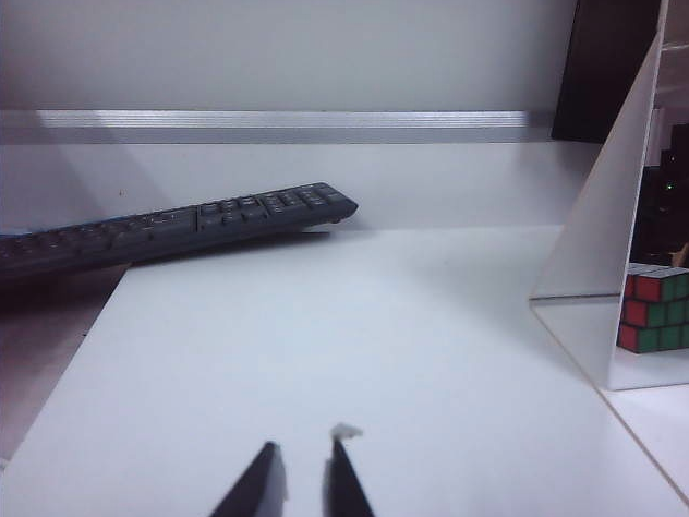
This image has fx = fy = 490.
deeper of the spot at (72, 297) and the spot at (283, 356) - the spot at (72, 297)
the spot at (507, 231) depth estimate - 54.3 centimeters
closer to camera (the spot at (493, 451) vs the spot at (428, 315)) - the spot at (493, 451)
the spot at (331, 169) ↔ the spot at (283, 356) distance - 33.2 centimeters
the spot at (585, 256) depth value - 35.0 centimeters
